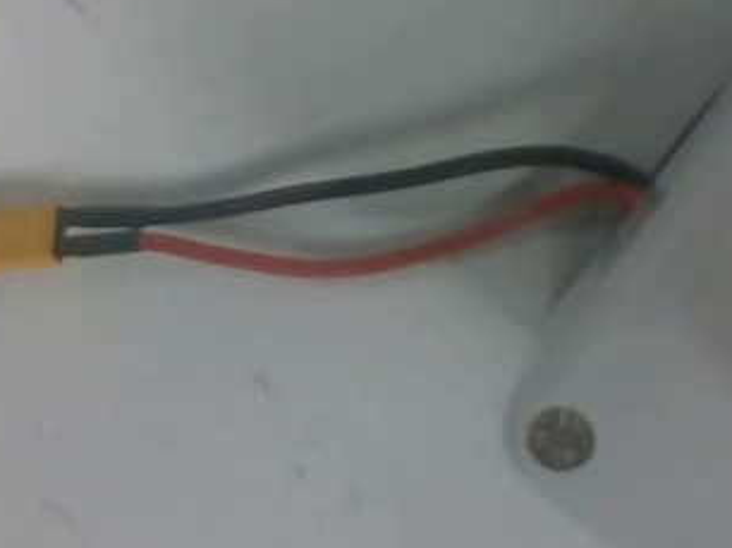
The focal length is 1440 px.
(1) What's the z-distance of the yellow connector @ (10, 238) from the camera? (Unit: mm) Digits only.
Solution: 230
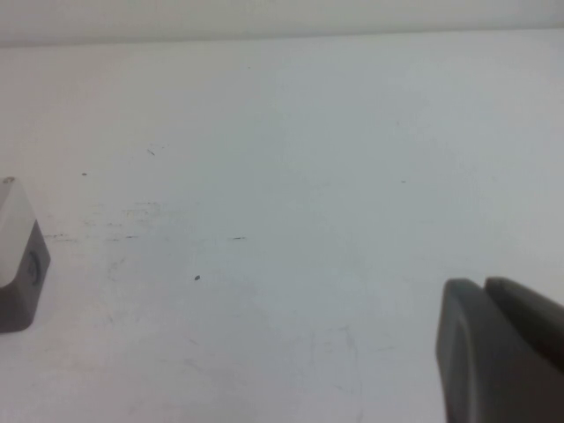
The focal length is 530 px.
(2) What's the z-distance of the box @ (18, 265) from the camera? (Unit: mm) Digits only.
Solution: 308
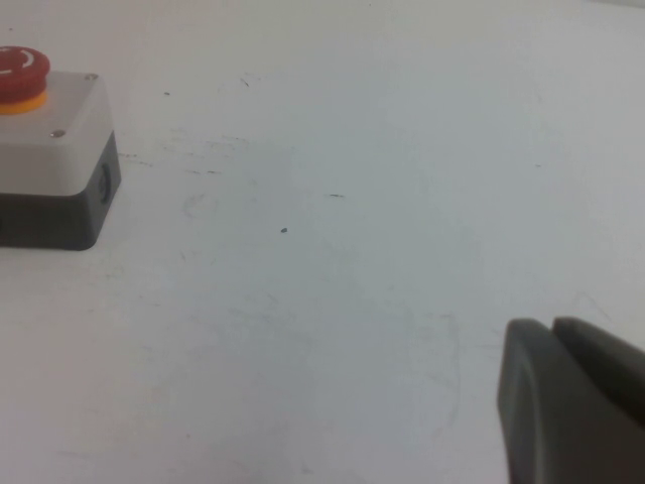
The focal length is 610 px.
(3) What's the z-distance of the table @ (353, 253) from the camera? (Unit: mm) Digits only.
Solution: 331
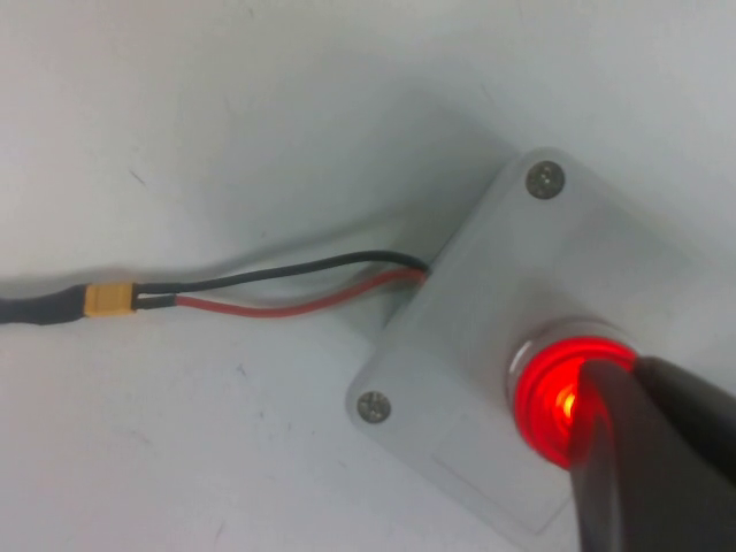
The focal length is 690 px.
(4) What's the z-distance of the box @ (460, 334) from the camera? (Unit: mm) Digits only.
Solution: 140
